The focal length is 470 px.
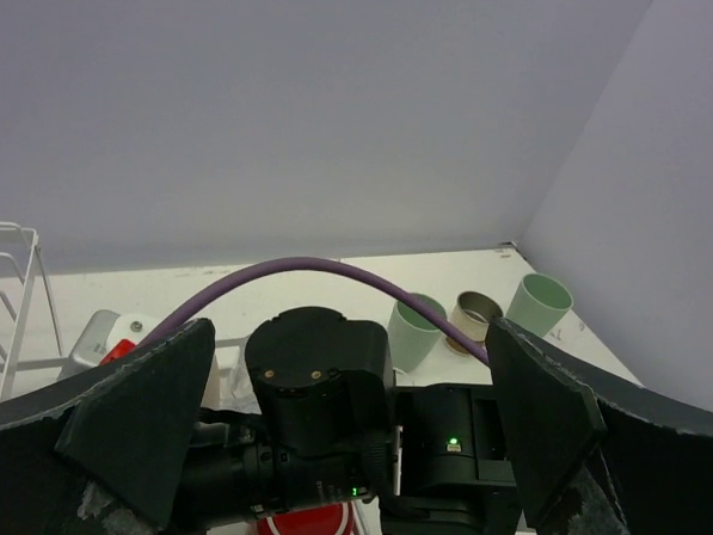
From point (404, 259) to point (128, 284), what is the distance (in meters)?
0.488

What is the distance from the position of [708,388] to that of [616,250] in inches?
11.35

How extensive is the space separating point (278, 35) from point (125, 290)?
1.358ft

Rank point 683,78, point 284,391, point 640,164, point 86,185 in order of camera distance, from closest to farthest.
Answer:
point 284,391
point 86,185
point 683,78
point 640,164

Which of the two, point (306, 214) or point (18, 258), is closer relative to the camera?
point (18, 258)

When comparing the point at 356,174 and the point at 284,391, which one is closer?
the point at 284,391

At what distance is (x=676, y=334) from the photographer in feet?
2.615

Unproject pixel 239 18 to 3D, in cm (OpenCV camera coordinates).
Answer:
(-14.4, -30.7, 58.0)

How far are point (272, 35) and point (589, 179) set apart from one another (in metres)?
0.688

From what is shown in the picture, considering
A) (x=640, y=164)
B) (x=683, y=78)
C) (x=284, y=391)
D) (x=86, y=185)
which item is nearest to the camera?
(x=284, y=391)

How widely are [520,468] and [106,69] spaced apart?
0.630 meters

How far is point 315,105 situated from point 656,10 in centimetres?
63.8

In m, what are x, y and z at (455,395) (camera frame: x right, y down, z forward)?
(0.058, 0.075, 0.270)

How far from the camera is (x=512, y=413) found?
0.387ft

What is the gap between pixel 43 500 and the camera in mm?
77

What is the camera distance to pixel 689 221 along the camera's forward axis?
77.0cm

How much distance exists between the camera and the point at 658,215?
81.8 centimetres

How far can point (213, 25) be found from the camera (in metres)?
0.574

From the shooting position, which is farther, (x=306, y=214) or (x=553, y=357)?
(x=306, y=214)

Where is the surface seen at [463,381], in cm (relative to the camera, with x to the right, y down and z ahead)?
(16.5, 17.6, 70.8)

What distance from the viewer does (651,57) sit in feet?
2.675

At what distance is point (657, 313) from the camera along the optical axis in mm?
827

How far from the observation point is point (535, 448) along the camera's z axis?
0.100m
